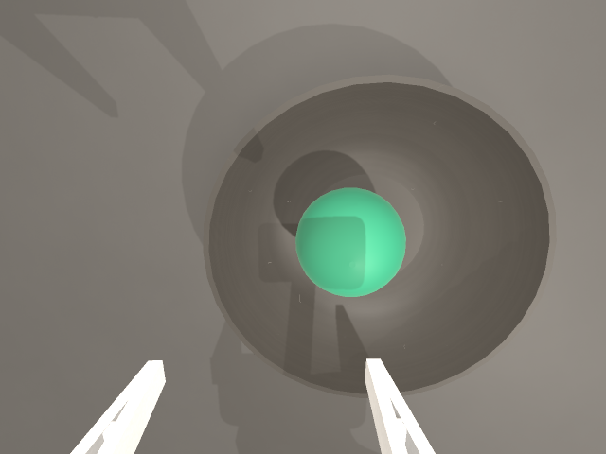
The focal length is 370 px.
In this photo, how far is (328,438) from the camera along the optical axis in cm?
28.3

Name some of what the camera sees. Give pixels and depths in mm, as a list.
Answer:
- ball (350, 242): 167 mm

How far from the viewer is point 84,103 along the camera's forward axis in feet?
0.707

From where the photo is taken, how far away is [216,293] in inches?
7.69

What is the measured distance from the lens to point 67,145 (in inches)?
8.83

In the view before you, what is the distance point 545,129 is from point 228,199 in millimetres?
173

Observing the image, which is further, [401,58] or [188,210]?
[188,210]

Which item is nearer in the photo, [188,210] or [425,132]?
[425,132]

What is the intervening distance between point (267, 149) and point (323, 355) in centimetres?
12.4

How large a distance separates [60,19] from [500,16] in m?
0.230

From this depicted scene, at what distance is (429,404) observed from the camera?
10.46 inches

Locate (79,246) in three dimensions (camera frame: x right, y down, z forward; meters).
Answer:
(-0.147, 0.013, 0.246)

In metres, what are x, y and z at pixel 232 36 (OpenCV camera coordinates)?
(-0.037, -0.101, 0.198)

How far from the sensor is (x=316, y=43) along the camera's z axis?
19.6 centimetres

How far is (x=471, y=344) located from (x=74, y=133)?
258mm

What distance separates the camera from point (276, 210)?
0.711ft

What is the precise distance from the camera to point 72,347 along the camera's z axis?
273mm

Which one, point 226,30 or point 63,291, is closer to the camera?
point 226,30
